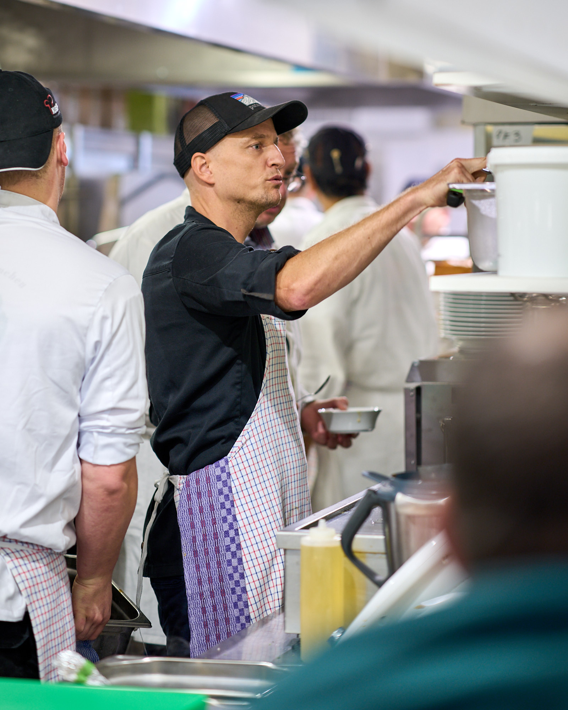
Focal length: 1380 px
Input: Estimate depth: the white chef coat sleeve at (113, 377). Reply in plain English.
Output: The white chef coat sleeve at (113, 377) lies at roughly 8.7 feet from the camera.
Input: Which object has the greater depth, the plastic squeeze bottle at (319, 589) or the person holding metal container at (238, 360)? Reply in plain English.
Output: Between the plastic squeeze bottle at (319, 589) and the person holding metal container at (238, 360), the one lying at greater depth is the person holding metal container.
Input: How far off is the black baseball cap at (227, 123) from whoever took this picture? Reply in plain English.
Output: The camera sees the black baseball cap at (227, 123) at a depth of 10.0 feet.
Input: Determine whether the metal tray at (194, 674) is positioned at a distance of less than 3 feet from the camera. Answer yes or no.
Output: no
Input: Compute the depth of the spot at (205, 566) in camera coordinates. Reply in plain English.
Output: In this image, the depth of the spot at (205, 566) is roughly 9.4 feet.
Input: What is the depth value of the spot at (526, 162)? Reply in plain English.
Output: The distance between the lens and the spot at (526, 162) is 7.5 feet.
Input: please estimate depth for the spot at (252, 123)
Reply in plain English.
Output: From the viewpoint of this photo, the spot at (252, 123) is 9.9 feet away.
